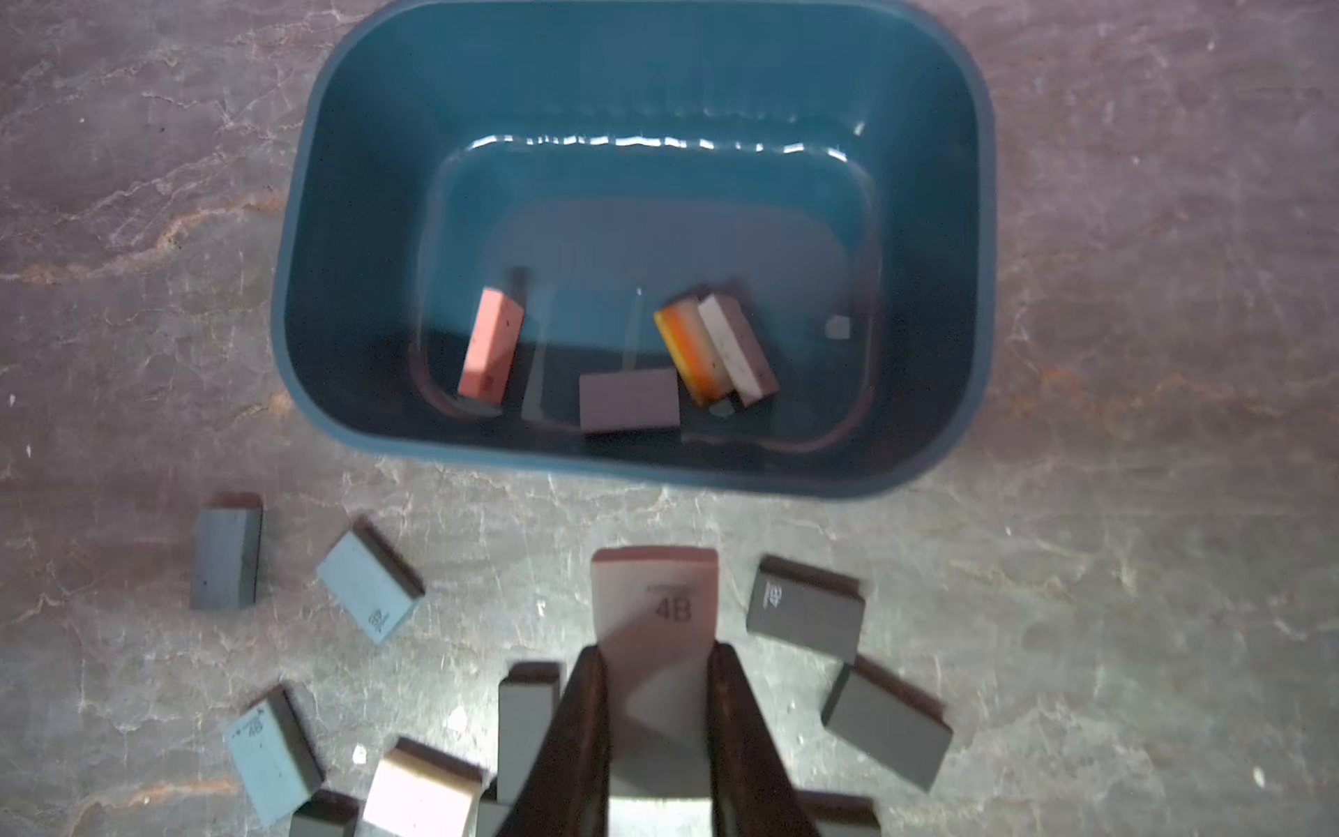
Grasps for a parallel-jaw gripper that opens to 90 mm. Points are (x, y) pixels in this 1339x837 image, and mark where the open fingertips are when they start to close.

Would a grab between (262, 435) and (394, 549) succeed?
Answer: No

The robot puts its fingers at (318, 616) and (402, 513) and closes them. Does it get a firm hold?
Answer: Yes

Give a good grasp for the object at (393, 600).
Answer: [[340, 621], [410, 543]]

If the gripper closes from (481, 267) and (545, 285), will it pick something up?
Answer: No

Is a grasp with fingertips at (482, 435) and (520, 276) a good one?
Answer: No

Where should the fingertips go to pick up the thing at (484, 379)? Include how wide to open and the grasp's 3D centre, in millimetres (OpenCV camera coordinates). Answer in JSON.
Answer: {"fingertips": [[450, 365], [554, 338]], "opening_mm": 51, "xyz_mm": [-74, -25, 218]}

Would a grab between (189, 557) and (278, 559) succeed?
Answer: Yes

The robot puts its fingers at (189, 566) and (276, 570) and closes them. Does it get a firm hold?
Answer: Yes

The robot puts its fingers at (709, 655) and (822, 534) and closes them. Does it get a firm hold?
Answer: No

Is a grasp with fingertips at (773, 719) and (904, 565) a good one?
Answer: Yes

